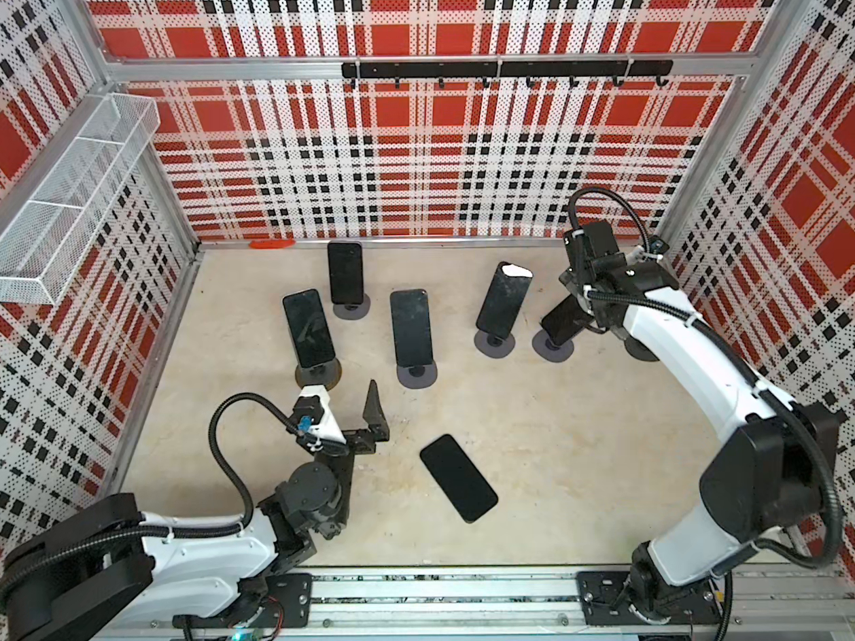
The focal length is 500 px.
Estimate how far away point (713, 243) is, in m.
1.082
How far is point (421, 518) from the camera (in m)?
0.828
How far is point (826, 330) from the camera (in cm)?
79.4
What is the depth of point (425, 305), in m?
0.931
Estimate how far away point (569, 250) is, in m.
0.692
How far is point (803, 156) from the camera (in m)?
0.835
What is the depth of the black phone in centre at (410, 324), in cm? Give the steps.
Endpoints: (407, 288), (414, 360)
True span ≈ 13.7 cm
Apparent span = √((414 − 407)² + (360 − 288)²) = 72 px
Distance from the camera = focal length × true span ÷ apparent span = 500 × 13.7 ÷ 72 = 95.1 cm
